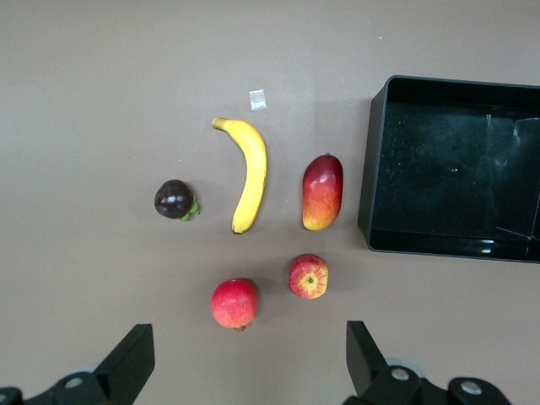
<question>Camera-to-banana located at (251, 173) range, in cm? Round it. Number only.</question>
<answer>51</answer>
<question>how far to strafe and how far to raise or lower to aim at the banana located at (251, 173)
(in cm) Round it.</question>
<answer>2 left, then 8 up</answer>
<question>how far from the small white scrap located at (259, 100) are the gripper tips right now
(in cm) Round it. Number only.</question>
<answer>43</answer>
<question>Teleop check — nudging the hand 60 centimetres forward, would it still be short of the apple located at (310, 277)? Return a boolean.</question>
<answer>false</answer>
<question>gripper to the mango located at (322, 191) move?? left right up down fwd back
(in cm) Round it.</question>
<answer>9 right, then 6 up, then 34 forward</answer>
<question>camera to the pomegranate located at (234, 302) distance pls
(in cm) Round it. Number only.</question>
<answer>52</answer>
